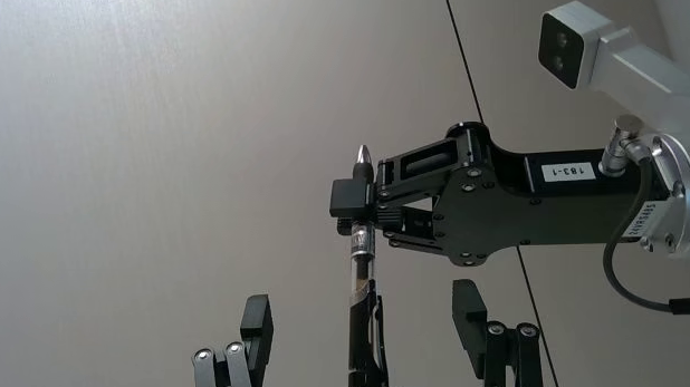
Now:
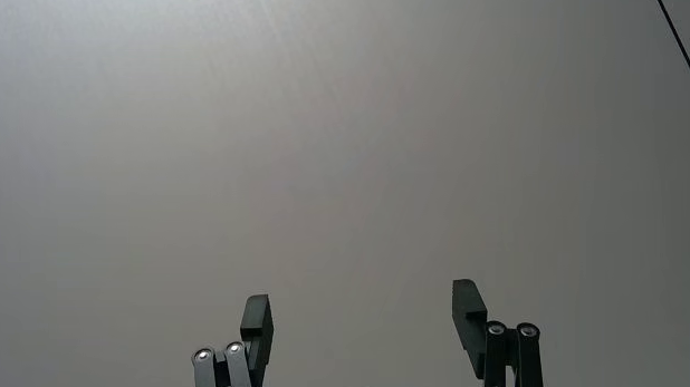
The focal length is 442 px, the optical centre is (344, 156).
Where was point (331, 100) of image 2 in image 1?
[160, 111]
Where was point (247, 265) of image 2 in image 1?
[16, 272]
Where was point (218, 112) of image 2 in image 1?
[26, 96]
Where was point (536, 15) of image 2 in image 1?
[373, 76]
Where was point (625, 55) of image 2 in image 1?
[441, 127]
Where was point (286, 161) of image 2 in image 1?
[95, 163]
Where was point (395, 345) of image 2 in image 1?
[176, 378]
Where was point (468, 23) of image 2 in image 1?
[312, 69]
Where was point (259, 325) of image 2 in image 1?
on the gripper
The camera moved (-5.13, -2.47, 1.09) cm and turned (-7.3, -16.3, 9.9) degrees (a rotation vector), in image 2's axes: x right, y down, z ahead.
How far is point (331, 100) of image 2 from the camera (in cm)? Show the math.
Match in image 1: (160, 111)
Lens distortion: small
With the camera's turn undone = (160, 111) rotated by (7.3, 16.3, -9.9) degrees = (284, 79)
Disparity in x = 284 - 331 = -47 px
Pixels from centre = 284 - 344 = -60 px
Depth = (focal length × move right - pixels from centre × move ahead) / disparity = (442 × (-5.13) - (-60) × 1.09) / (-47) = (-2267.46 - (-65.4)) / (-47) = -2202.06 / (-47) = 46.9 cm
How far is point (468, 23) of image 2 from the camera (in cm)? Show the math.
Match in image 1: (312, 69)
Lens distortion: small
With the camera's turn undone = (312, 69) rotated by (7.3, 16.3, -9.9) degrees = (419, 3)
Disparity in x = 419 - 468 = -49 px
Pixels from centre = 419 - 344 = 75 px
Depth = (focal length × move right - pixels from centre × move ahead) / disparity = (442 × (-5.13) - 75 × 1.09) / (-49) = (-2267.46 - 81.75) / (-49) = -2349.21 / (-49) = 47.9 cm
